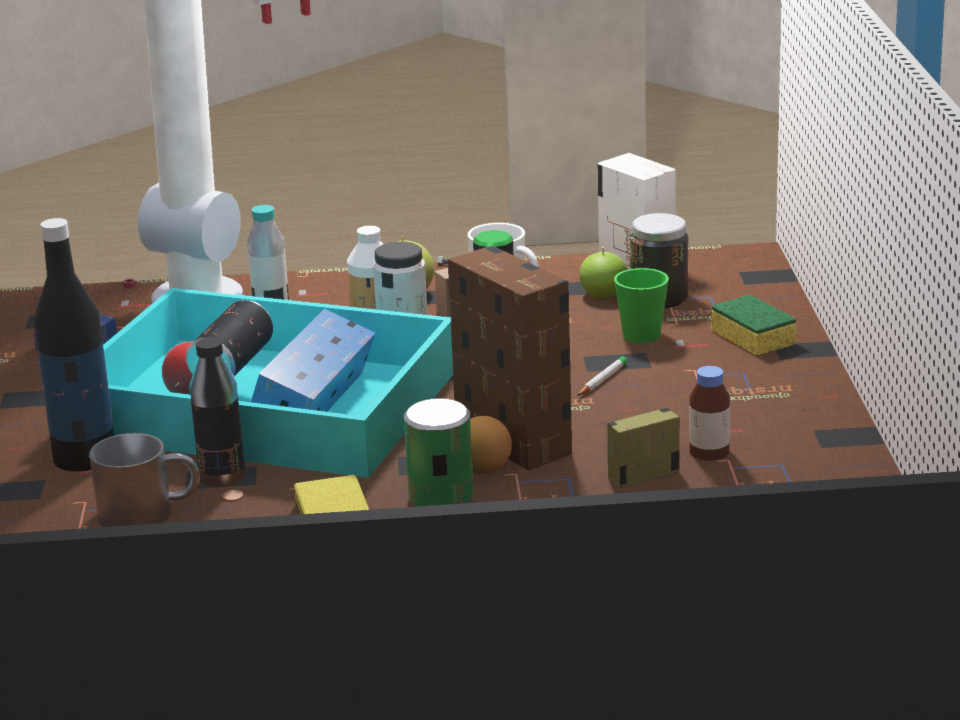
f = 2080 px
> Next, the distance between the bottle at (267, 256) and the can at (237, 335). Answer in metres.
0.29 meters
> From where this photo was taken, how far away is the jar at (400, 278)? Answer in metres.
2.70 meters
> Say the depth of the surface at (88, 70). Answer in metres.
5.82 meters
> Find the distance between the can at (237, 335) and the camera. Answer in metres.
2.55 meters
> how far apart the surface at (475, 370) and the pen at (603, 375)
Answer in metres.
0.24 meters
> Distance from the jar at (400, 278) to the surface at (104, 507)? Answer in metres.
0.56 meters
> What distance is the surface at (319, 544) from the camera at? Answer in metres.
1.96 meters
